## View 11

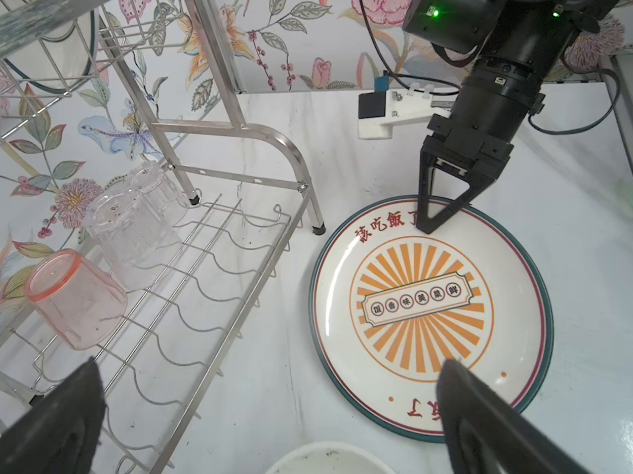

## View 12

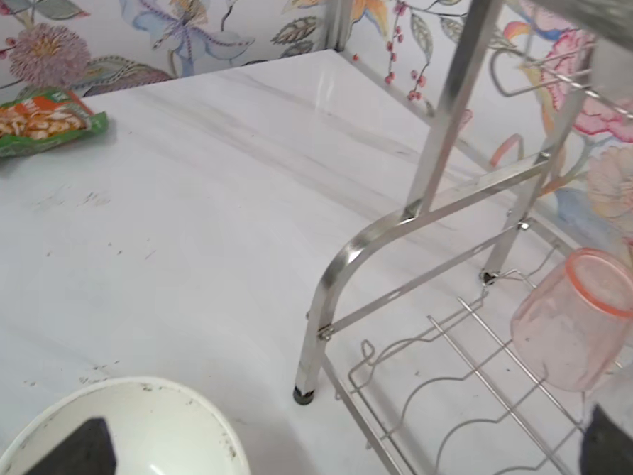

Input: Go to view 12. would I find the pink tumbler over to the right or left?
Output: Right.
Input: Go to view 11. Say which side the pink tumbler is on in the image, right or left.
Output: Left.
